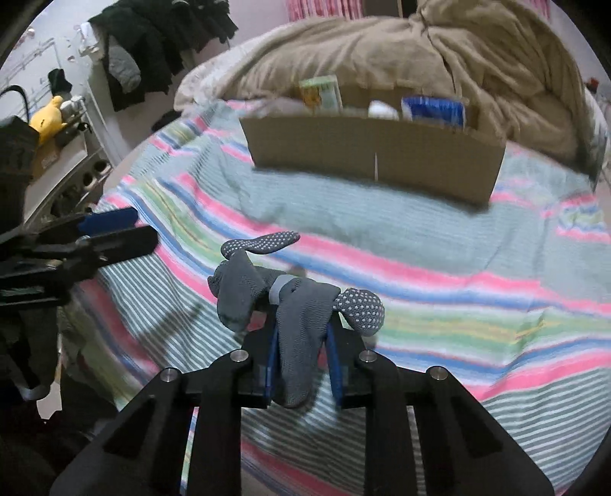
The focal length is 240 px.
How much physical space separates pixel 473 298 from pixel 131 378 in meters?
0.250

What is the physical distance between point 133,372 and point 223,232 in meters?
0.157

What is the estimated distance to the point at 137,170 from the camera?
0.339 metres

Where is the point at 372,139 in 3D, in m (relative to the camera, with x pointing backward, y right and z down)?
(-0.172, 0.058, -0.091)

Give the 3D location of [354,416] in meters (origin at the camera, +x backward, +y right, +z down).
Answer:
(-0.110, 0.031, 0.098)

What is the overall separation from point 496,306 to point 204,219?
0.892 ft

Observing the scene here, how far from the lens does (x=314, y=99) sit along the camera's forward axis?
0.831ft

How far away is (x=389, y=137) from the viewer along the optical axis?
0.163 meters

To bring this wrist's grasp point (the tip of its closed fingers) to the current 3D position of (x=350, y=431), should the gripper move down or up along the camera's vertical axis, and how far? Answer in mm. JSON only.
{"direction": "down", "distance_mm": 70}

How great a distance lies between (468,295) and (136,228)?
8.46 inches

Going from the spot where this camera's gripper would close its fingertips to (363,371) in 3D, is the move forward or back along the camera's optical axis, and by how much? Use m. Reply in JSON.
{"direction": "back", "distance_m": 0.059}

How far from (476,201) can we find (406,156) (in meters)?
0.078

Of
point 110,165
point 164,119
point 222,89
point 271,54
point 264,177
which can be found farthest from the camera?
point 164,119

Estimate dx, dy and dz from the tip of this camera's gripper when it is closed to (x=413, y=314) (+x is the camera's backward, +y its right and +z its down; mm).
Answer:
(-14, 75, 8)

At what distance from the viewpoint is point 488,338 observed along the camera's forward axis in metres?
0.103

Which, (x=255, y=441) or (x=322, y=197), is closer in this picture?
(x=255, y=441)

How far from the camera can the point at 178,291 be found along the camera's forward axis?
183 mm

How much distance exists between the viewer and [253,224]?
0.731 feet

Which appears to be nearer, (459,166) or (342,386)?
(342,386)

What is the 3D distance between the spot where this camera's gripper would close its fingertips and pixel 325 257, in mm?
71

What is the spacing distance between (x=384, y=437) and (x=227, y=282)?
0.110 metres

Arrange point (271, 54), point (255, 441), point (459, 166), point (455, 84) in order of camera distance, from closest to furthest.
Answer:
point (255, 441), point (459, 166), point (455, 84), point (271, 54)

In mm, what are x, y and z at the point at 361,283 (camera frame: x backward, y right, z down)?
(-173, 45, 25)

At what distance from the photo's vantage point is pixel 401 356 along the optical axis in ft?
0.408

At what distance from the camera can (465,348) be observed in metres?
0.107

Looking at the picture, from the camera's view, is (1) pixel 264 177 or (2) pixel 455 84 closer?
(1) pixel 264 177

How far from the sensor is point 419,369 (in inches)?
4.44
